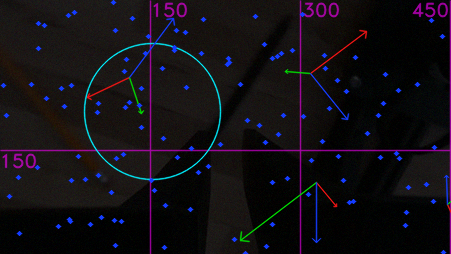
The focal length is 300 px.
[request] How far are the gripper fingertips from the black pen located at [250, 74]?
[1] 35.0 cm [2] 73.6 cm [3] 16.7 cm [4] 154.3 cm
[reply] 3
